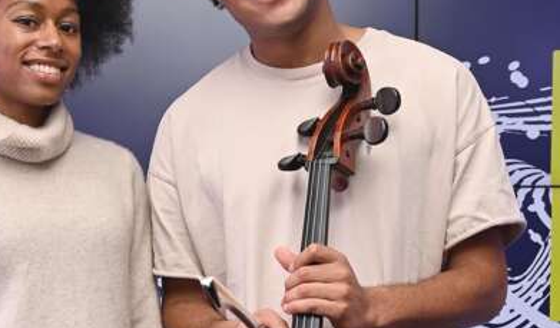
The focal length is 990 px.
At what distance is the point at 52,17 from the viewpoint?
4.60ft

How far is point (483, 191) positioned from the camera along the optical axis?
1369 millimetres

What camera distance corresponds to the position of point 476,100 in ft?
4.67

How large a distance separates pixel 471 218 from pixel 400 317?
0.61 feet

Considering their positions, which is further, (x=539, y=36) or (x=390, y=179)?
(x=539, y=36)

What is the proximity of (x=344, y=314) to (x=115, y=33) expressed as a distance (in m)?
0.70

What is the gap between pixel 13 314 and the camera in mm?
1296

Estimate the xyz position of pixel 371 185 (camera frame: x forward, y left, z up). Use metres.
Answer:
(1.37, -0.13, -0.03)

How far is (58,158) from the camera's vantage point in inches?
56.0

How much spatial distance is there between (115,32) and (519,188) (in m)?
1.42

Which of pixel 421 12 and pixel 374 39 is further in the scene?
pixel 421 12

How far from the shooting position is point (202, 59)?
2.67 meters

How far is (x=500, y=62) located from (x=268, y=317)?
5.37 feet

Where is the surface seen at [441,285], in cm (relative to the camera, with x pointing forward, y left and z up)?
(132, -21, -16)

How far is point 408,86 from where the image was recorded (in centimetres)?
140

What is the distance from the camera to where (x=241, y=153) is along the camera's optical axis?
1.40m

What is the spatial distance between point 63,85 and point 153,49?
127cm

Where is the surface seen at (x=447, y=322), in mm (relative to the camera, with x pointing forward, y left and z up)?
(1329, -221, -210)

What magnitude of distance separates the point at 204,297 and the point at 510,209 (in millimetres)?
455

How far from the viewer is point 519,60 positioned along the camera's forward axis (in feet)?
8.83

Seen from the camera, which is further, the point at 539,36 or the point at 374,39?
the point at 539,36
